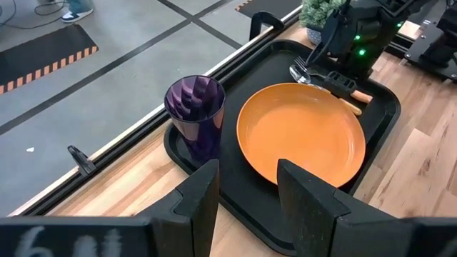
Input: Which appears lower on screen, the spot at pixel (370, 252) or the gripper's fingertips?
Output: the spot at pixel (370, 252)
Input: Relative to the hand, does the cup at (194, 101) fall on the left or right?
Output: left
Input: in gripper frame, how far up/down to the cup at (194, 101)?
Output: 0.028 m down
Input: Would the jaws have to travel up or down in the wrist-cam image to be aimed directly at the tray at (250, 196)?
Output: down
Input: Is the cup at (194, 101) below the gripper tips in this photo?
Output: no
